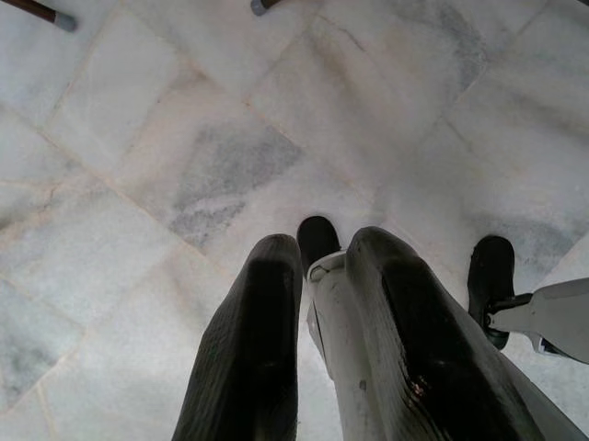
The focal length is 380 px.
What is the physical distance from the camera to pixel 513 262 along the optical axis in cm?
62.2

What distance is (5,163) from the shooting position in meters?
0.640

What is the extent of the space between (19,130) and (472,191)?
78.5cm

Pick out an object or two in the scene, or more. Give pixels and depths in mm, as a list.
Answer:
- floor tiles (185, 138): 635 mm

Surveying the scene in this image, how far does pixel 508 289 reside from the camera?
0.575 m

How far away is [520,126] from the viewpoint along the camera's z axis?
0.634m

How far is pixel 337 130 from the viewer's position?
2.079 feet

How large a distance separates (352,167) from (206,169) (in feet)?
0.810

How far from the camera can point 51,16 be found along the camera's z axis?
0.602 meters

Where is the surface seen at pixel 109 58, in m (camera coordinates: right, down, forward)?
(-0.322, -0.279, 0.636)

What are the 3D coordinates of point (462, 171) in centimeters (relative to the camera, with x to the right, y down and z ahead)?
(28.3, -8.5, 63.5)

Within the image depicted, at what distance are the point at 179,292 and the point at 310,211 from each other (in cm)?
26.4

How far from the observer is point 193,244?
0.639 m

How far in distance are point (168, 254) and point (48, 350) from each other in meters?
0.272

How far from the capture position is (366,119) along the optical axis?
63.4 cm
